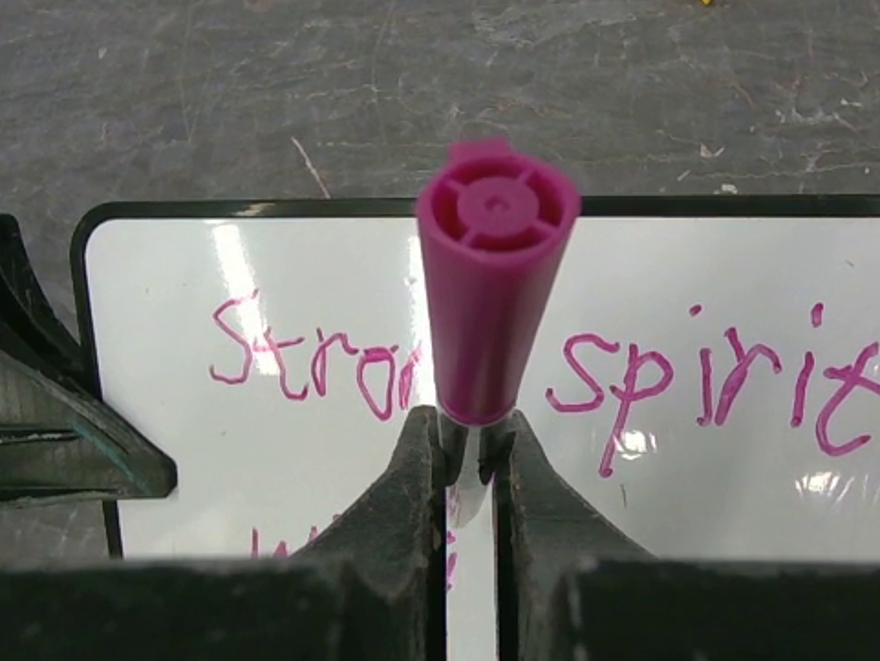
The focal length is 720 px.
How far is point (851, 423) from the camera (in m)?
0.183
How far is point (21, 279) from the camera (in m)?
0.266
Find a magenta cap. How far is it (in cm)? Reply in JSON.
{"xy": [496, 213], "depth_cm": 5.8}
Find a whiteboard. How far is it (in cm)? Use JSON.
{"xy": [769, 387], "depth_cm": 18.8}
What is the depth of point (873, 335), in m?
0.178
